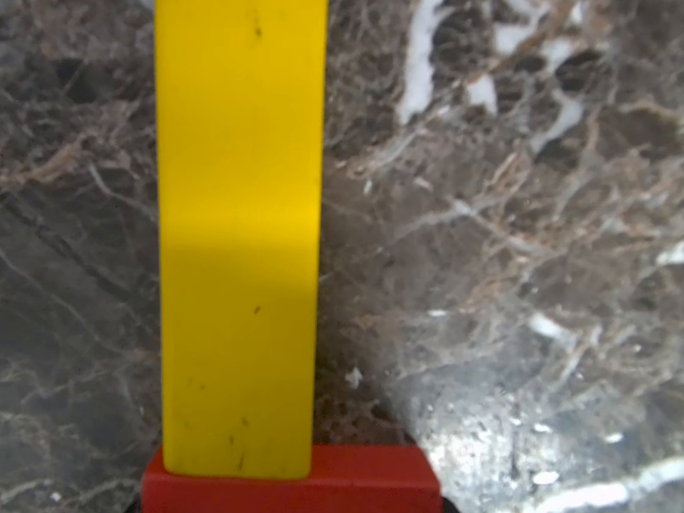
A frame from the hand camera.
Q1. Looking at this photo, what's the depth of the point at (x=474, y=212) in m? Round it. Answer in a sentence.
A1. Looking through the camera, the point at (x=474, y=212) is about 0.09 m away.

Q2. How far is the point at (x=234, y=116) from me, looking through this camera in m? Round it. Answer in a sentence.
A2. Seen from the camera, the point at (x=234, y=116) lies at a depth of 0.07 m.

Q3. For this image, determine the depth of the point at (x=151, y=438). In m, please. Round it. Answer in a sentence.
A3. The point at (x=151, y=438) is at a depth of 0.09 m.

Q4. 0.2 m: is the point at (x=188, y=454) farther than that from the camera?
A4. No

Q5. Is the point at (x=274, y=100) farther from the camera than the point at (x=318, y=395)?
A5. No

